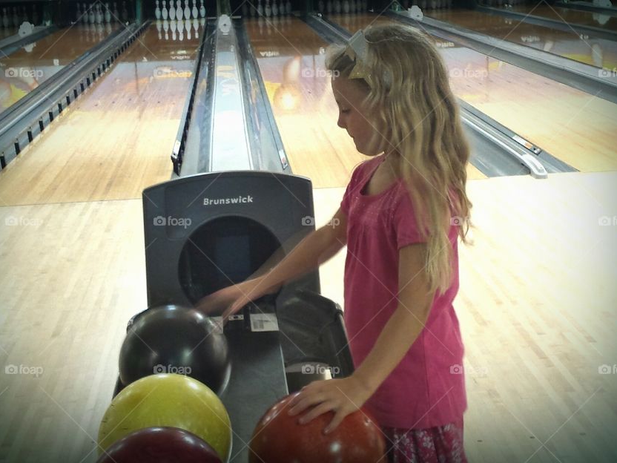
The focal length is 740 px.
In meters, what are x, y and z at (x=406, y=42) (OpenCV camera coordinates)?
(0.15, -0.29, 1.16)

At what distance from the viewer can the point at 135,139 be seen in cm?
433

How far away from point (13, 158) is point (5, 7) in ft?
20.4

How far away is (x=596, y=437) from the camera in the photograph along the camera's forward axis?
69.1 inches

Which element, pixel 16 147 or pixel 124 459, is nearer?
pixel 124 459

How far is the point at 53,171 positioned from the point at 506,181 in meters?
2.28

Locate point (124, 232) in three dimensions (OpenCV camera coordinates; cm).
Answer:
(-76, 0, 305)

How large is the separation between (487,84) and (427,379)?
4359 millimetres

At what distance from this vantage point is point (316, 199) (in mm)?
3320

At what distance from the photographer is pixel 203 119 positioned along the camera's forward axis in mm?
4248

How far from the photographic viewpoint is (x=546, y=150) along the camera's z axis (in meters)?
3.86

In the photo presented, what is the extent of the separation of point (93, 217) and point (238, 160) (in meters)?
0.71

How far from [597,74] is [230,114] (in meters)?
2.58

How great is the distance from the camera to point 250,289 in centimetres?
162

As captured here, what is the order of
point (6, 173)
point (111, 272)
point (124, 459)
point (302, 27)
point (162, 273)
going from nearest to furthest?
point (124, 459), point (162, 273), point (111, 272), point (6, 173), point (302, 27)

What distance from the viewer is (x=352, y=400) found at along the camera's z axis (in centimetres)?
112

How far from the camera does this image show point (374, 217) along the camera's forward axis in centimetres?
120

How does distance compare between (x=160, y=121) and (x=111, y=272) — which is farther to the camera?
(x=160, y=121)

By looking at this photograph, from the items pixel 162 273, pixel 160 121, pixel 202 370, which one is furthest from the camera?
pixel 160 121

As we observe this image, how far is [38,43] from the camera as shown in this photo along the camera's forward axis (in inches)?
314

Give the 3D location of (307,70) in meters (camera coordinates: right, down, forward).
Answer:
(-0.01, -1.33, 6.10)

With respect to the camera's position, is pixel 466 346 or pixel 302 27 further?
pixel 302 27

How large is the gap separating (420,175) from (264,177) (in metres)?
0.78
